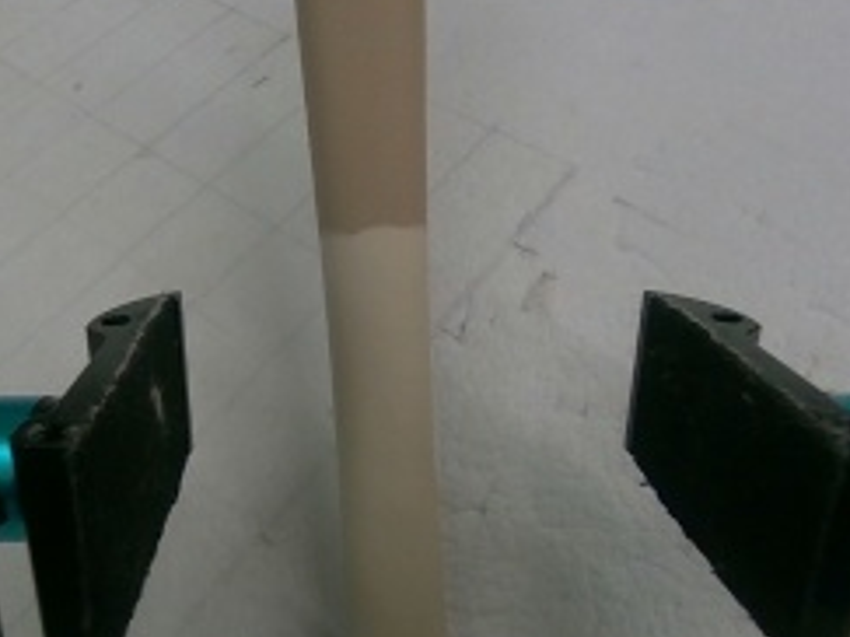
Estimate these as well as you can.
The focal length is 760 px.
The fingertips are 1.7 cm off the tabletop.
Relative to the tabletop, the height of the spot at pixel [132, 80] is 0.0 cm.
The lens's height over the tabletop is 11.4 cm.
